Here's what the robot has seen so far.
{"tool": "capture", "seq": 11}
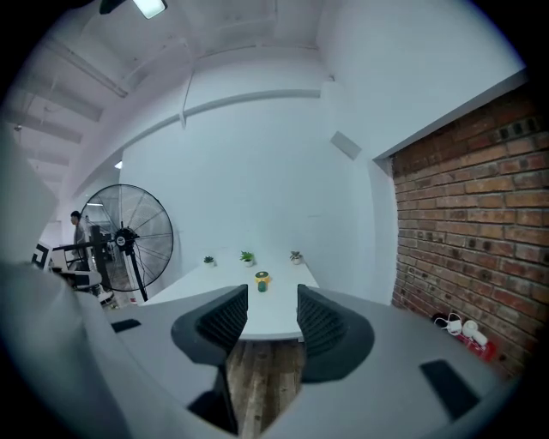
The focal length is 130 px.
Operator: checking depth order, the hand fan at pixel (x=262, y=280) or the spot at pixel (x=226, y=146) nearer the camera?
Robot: the hand fan at pixel (x=262, y=280)
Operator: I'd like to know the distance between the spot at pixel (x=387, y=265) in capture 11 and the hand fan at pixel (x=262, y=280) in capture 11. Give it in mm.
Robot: approximately 813 millimetres
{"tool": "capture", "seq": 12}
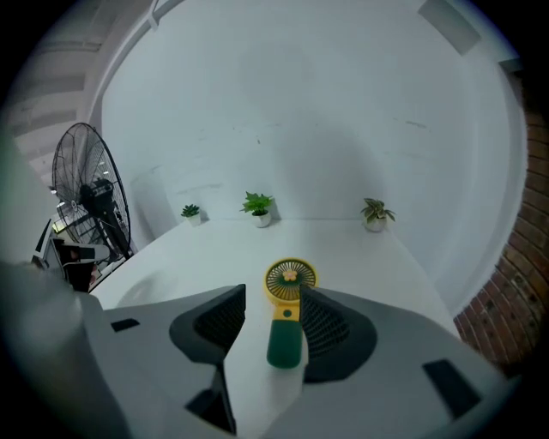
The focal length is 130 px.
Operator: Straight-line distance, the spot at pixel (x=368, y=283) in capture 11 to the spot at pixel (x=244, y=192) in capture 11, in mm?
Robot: approximately 1061 millimetres
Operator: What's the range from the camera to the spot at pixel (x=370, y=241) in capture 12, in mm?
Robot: approximately 267 millimetres
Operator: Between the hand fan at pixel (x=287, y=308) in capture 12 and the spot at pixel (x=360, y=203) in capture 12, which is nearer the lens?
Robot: the hand fan at pixel (x=287, y=308) in capture 12
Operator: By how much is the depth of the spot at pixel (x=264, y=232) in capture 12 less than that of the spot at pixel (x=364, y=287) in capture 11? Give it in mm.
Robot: 398 millimetres
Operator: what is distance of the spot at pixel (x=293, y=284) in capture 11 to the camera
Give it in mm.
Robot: approximately 561 millimetres
